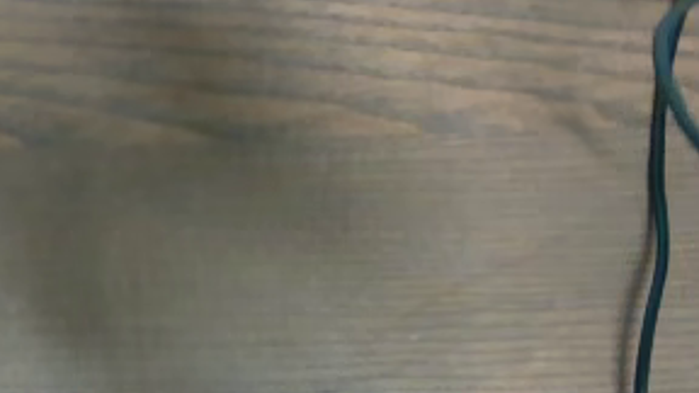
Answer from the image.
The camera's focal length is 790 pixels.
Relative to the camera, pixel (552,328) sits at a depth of 321 mm.
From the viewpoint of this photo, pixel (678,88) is 366 mm away.
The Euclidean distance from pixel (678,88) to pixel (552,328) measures 126 mm.
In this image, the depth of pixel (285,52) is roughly 331 mm.
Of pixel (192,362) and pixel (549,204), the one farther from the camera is pixel (549,204).
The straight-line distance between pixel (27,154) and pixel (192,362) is 103 mm.
